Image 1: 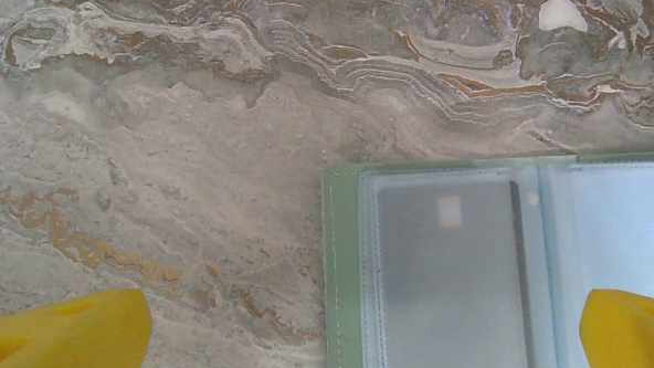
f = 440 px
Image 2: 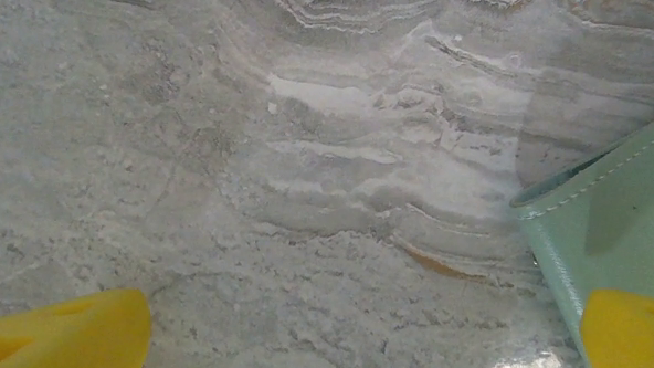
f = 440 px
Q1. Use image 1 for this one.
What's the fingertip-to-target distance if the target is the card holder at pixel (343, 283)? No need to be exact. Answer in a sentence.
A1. The straight-line distance between the gripper tips and the card holder at pixel (343, 283) is 3 inches.

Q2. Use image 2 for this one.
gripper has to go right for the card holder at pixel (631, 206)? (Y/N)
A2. Y

